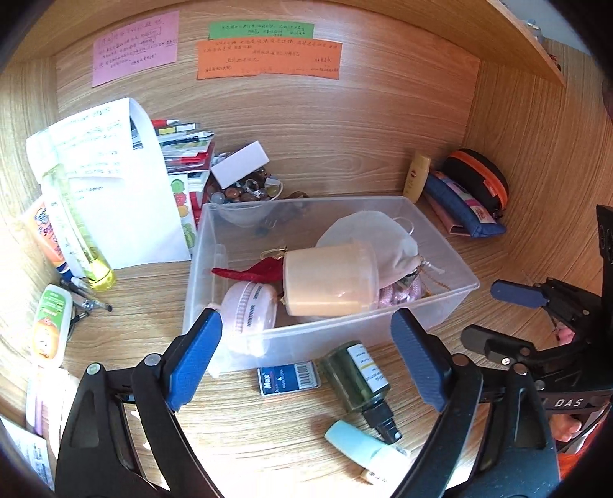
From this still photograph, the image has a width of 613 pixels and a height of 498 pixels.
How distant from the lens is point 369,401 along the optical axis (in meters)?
0.138

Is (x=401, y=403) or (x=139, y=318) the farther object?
(x=139, y=318)

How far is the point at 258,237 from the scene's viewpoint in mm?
286

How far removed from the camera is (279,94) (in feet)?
0.954

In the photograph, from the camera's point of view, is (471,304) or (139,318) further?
(471,304)

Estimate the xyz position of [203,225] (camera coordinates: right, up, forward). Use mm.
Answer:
(-100, 22, 212)

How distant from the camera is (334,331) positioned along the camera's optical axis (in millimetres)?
157

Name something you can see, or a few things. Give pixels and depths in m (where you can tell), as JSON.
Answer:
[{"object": "pink zip case", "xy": [249, 306], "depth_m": 0.162}, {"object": "red cloth", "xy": [245, 272]}, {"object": "dark green bottle", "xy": [356, 377], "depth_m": 0.153}, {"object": "blue card", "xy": [289, 379], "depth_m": 0.178}, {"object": "white drawstring pouch", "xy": [375, 238], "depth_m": 0.220}, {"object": "light blue tube", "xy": [356, 444], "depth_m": 0.127}]

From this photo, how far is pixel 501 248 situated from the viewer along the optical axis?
35.1 centimetres

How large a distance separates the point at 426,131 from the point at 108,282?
0.589 meters

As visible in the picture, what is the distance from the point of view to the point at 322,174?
39.8 centimetres

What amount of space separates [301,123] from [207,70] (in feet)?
0.551

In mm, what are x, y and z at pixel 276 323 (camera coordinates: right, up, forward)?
(-30, -75, 224)

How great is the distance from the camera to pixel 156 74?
0.211m

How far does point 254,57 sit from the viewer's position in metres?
0.242

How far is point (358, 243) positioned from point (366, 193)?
0.303m

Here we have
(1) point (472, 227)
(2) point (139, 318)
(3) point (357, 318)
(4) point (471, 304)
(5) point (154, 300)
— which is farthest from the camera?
(1) point (472, 227)

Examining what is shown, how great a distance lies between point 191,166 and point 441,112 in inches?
17.97
